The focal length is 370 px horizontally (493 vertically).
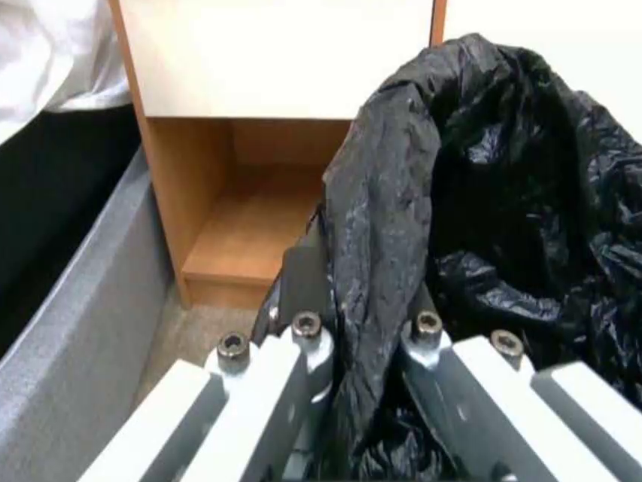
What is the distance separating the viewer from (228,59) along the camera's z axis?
43.1cm

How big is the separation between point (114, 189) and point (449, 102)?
1.808 ft

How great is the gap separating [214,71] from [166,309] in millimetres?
359

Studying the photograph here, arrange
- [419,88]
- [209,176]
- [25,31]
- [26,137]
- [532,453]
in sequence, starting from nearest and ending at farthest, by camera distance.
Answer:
[532,453], [419,88], [25,31], [26,137], [209,176]

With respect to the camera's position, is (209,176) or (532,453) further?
(209,176)

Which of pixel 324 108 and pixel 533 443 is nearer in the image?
pixel 533 443

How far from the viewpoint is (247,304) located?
25.43 inches

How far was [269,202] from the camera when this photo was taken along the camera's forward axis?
748 millimetres

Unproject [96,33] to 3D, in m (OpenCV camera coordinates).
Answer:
(-0.295, -0.205, 0.469)

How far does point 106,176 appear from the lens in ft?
1.767

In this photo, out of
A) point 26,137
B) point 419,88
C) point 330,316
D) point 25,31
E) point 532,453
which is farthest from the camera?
point 26,137

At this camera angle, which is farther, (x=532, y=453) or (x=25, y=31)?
(x=25, y=31)

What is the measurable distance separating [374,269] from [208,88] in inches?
16.11

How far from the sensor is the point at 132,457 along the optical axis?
0.212 ft

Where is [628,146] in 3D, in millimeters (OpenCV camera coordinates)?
(145, -33, 176)

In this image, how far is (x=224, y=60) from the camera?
17.00 inches

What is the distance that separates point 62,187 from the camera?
1.467ft

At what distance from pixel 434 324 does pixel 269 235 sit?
23.55 inches

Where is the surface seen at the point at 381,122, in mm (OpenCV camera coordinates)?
(21, -31, 128)

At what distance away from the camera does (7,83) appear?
11.87 inches

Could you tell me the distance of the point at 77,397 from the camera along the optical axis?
41.0cm

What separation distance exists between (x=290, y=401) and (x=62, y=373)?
1.364ft

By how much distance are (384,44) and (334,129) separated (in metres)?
0.397
